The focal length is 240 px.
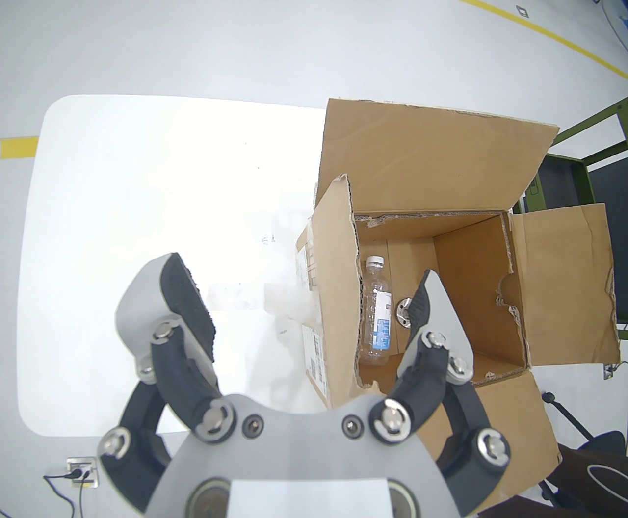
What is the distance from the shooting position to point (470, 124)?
0.795 feet

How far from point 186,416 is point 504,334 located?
1.466 ft

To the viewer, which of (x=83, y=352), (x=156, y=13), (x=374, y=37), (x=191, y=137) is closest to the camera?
(x=83, y=352)

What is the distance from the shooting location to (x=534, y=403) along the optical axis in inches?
11.45

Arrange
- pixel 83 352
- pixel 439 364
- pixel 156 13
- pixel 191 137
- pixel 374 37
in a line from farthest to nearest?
pixel 374 37, pixel 156 13, pixel 191 137, pixel 83 352, pixel 439 364

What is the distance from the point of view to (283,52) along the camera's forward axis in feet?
3.812

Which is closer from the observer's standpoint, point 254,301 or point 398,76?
point 254,301

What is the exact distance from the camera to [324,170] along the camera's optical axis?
247 millimetres

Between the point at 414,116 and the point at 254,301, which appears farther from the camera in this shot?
the point at 254,301

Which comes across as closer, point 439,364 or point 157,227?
point 439,364

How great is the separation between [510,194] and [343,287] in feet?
1.037

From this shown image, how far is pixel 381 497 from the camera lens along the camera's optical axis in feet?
0.155

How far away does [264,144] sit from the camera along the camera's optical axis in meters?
0.448

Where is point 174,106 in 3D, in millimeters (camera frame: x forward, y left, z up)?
(424, 248, 292)

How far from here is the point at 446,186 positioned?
0.291 meters

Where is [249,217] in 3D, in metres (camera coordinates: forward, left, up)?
(0.426, 0.103, 0.080)

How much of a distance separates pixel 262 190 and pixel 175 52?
3.893 ft

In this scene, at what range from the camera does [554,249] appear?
1.037ft

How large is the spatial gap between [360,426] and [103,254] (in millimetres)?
472

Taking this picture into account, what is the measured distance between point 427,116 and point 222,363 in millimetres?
441

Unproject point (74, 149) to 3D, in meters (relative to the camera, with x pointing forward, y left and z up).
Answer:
(0.380, 0.406, 0.196)

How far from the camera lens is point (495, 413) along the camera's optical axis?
0.278 meters

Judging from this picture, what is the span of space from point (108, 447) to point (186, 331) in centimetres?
3.9
